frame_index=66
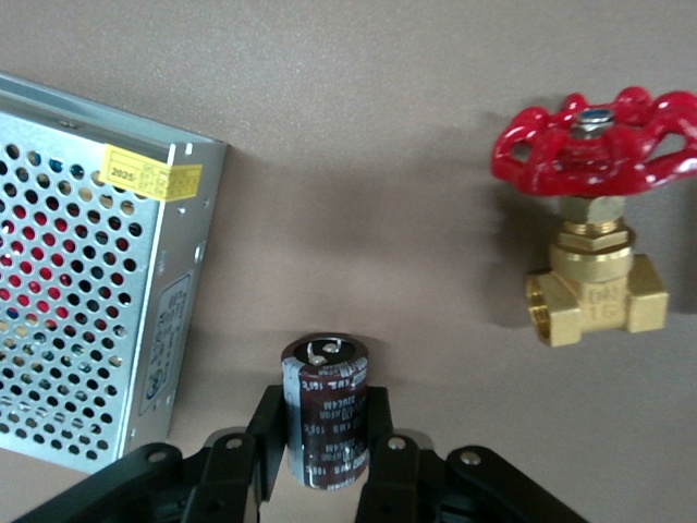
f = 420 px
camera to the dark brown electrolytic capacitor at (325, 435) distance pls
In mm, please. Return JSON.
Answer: {"estimate_mm": 138}
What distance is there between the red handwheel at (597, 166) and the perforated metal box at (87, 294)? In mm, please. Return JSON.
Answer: {"estimate_mm": 140}
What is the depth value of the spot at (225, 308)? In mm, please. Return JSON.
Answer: {"estimate_mm": 162}
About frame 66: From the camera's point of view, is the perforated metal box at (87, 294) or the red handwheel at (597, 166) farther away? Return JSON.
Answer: {"estimate": "perforated metal box"}
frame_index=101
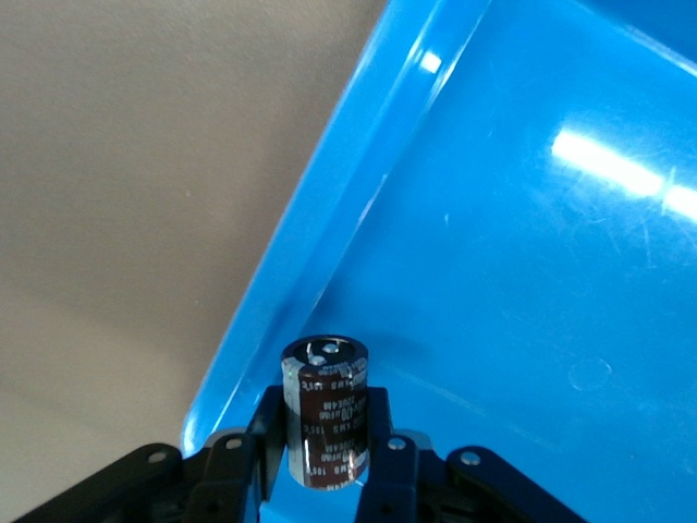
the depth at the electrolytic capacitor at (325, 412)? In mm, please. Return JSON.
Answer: {"estimate_mm": 138}
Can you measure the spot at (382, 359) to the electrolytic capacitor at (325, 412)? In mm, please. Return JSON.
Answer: {"estimate_mm": 51}
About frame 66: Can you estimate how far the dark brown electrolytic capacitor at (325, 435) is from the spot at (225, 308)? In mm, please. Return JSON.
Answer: {"estimate_mm": 61}
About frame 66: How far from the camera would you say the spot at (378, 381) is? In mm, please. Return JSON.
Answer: {"estimate_mm": 166}
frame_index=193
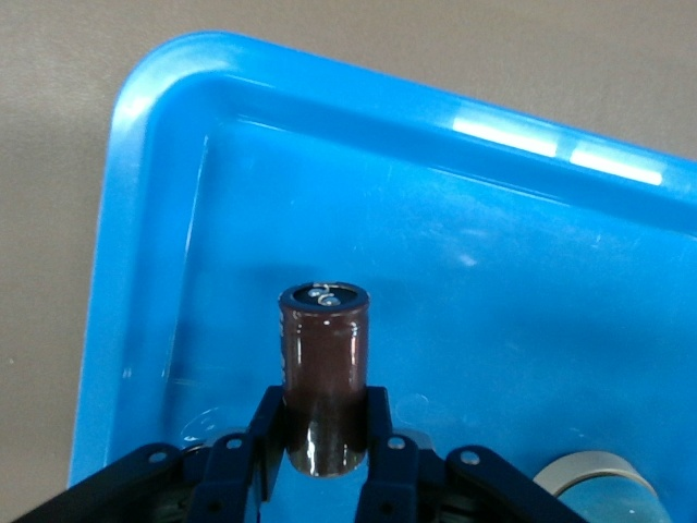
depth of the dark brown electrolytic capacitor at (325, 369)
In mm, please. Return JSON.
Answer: {"estimate_mm": 128}
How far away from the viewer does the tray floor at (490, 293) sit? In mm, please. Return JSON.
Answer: {"estimate_mm": 186}
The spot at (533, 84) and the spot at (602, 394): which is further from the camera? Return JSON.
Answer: {"estimate": "spot at (602, 394)"}
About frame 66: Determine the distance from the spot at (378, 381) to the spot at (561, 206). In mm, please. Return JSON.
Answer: {"estimate_mm": 91}
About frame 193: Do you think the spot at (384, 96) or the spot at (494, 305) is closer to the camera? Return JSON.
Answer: {"estimate": "spot at (384, 96)"}
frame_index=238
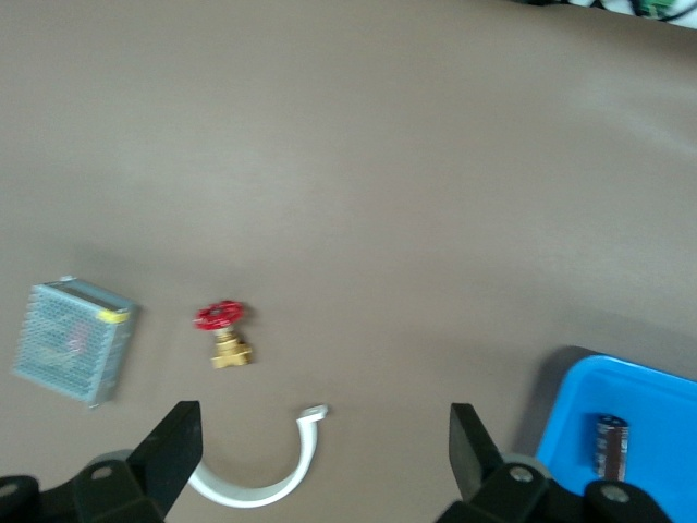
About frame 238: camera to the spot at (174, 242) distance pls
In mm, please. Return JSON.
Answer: {"estimate_mm": 489}
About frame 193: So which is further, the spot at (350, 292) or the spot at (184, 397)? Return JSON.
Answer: {"estimate": "spot at (184, 397)"}
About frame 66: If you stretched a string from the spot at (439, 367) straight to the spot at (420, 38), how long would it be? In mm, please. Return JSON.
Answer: {"estimate_mm": 115}
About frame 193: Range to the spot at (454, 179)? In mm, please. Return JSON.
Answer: {"estimate_mm": 174}
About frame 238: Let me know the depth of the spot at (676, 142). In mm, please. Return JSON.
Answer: {"estimate_mm": 432}
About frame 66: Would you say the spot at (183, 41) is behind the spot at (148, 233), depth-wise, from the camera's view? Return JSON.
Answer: {"estimate": true}
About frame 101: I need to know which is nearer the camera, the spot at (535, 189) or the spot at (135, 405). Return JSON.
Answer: {"estimate": "spot at (535, 189)"}
